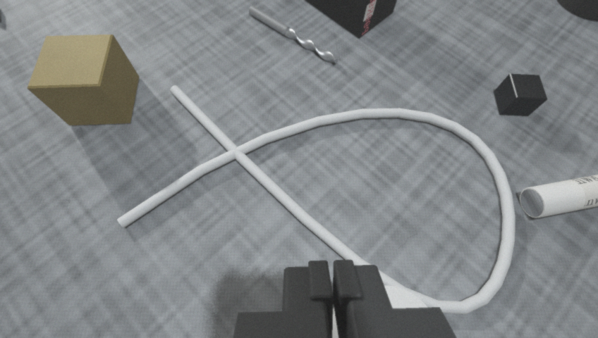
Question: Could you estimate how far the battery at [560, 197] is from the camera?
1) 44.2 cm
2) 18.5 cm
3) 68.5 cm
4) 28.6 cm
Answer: 2) 18.5 cm

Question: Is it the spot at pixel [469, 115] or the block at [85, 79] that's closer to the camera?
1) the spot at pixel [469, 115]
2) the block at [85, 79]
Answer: 2) the block at [85, 79]

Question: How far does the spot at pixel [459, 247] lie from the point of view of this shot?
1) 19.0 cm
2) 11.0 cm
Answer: 1) 19.0 cm

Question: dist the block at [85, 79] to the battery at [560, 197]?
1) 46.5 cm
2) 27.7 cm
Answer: 2) 27.7 cm

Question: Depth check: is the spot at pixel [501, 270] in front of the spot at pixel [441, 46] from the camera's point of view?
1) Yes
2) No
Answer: 1) Yes

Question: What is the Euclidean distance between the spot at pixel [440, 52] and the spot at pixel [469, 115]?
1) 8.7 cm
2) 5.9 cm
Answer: 2) 5.9 cm

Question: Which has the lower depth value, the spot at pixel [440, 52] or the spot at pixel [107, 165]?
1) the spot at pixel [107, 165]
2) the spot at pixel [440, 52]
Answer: 1) the spot at pixel [107, 165]

